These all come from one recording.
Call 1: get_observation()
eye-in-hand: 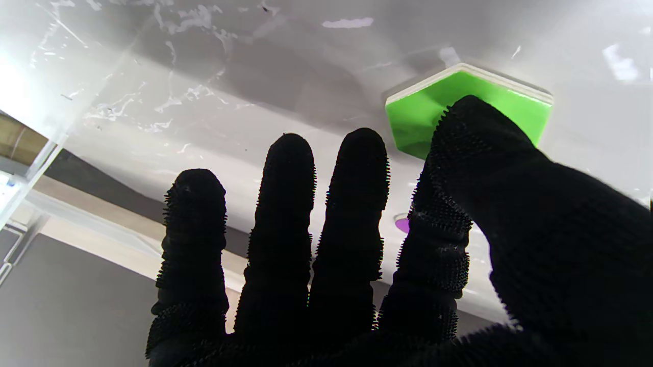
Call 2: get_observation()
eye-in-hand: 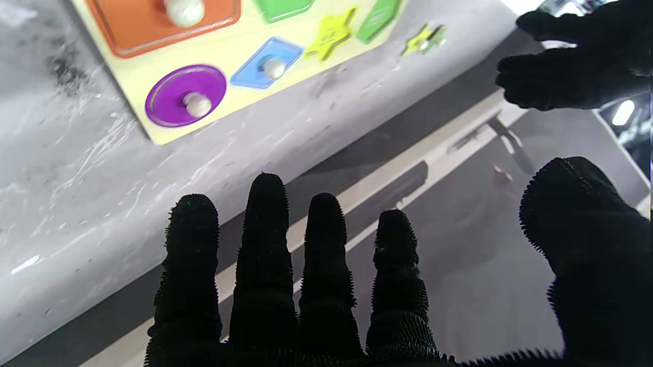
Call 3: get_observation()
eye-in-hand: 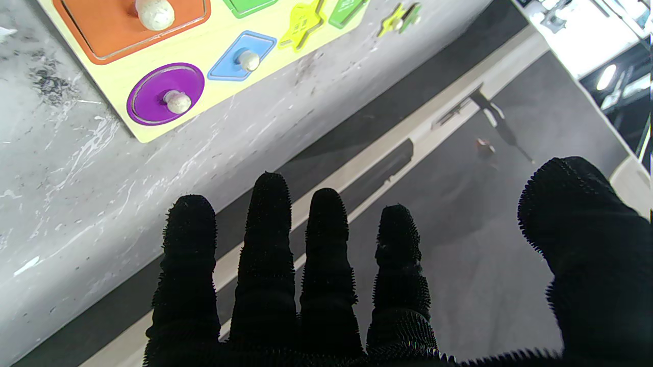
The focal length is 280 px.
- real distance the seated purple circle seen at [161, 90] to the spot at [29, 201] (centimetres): 10.3
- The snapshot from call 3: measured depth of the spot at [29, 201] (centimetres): 16.2
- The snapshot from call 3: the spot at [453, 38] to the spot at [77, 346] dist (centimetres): 102.2
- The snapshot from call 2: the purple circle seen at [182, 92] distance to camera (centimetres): 15.6
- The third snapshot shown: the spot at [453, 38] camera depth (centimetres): 77.1
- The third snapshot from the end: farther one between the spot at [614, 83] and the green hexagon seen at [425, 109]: green hexagon seen at [425, 109]
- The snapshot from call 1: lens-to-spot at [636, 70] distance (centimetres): 6.0
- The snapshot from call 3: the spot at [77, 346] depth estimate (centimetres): 37.3
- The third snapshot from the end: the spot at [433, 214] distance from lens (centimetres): 9.0
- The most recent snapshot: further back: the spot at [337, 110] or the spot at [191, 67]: spot at [337, 110]
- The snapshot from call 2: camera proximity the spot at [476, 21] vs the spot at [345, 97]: spot at [345, 97]
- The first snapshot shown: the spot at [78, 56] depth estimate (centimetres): 13.8
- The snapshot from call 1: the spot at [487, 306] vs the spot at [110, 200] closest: spot at [487, 306]
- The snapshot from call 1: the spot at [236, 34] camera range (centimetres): 9.1
